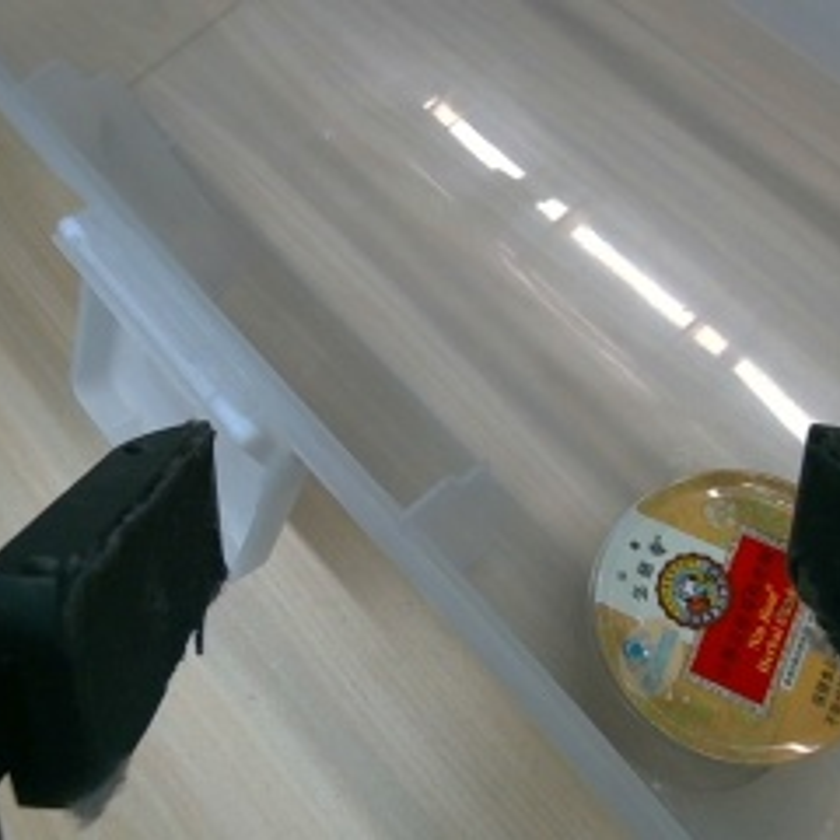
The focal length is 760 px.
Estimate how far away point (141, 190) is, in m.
0.27
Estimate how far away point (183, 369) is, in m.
0.13
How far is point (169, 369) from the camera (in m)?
0.14
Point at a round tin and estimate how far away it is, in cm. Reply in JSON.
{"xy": [726, 670], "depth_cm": 17.6}
